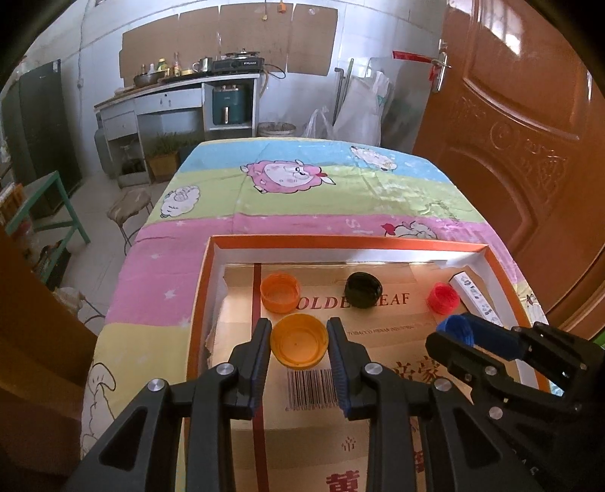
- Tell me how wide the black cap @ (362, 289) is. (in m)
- roughly 0.030 meters
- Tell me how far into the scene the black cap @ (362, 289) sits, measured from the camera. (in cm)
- roughly 18.0 centimeters
